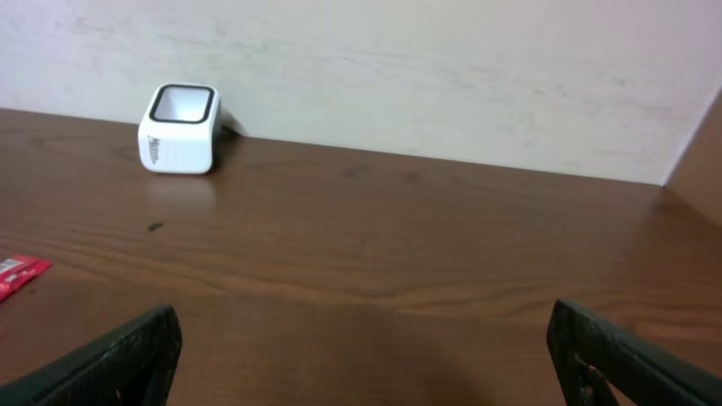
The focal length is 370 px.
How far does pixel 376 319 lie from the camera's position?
12.19 inches

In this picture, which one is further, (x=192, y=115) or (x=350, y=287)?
(x=192, y=115)

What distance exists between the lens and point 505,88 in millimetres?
561

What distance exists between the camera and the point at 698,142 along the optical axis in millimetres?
585

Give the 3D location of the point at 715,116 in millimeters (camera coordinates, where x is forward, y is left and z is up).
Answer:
(562, -554, 131)

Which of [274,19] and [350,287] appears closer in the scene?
[350,287]

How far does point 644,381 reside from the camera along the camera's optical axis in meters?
0.066

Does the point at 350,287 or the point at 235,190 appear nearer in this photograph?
the point at 350,287

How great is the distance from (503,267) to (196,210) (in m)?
0.345

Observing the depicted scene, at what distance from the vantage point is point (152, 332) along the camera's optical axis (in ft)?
0.269

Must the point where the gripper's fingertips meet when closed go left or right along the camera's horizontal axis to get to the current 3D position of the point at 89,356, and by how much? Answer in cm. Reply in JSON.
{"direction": "left", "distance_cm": 4.8}

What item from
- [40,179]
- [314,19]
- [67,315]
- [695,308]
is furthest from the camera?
[314,19]

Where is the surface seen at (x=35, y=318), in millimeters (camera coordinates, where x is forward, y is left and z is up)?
(271, 241, -88)

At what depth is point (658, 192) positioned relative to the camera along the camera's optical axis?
615 millimetres

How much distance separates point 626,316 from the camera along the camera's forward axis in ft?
1.147

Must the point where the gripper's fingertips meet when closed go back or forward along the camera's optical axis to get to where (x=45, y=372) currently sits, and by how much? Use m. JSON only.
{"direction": "back", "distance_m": 0.035}

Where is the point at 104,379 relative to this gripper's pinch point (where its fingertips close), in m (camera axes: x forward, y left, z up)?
(-0.028, 0.046, 0.002)

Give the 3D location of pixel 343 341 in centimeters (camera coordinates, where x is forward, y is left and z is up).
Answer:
(28.8, 1.1, -11.0)

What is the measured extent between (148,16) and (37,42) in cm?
18.1

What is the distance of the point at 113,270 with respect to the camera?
32.1 cm

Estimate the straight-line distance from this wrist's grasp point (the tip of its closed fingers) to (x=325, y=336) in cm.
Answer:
20.9

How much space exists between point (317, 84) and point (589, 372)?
54.2cm

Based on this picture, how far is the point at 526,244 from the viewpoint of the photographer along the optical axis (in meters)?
0.436

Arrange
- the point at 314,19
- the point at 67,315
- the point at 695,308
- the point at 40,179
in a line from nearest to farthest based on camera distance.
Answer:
the point at 67,315
the point at 695,308
the point at 40,179
the point at 314,19

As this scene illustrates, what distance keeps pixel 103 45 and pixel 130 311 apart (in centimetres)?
45.7

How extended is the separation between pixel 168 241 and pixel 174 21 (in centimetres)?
34.9

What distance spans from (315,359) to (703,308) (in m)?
0.400
